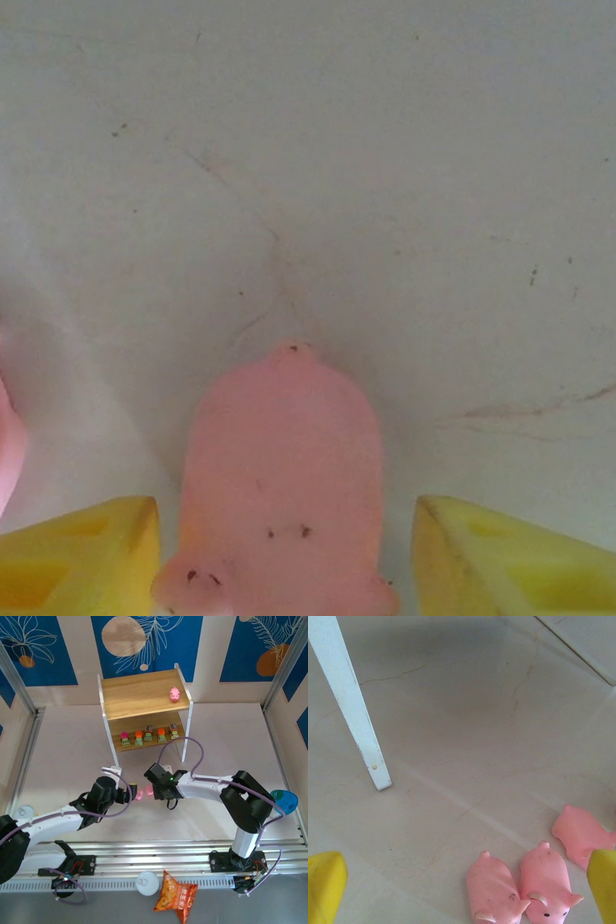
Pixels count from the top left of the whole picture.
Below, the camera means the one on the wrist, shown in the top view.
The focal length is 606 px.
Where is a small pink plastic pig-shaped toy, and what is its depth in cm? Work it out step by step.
Location: (280, 504)
Edge pixels: (180, 511), (382, 490)
Span in the image = √((382 - 180)² + (511 - 490)²) = 203 px
True span ≈ 2.9 cm
Distance from the camera = focal length · true span / span in the image = 606 · 2.9 / 203 = 8.7 cm
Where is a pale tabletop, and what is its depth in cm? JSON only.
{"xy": [484, 174], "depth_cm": 10.3}
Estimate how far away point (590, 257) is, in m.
0.10
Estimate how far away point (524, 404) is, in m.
0.10
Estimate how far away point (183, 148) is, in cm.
10.5
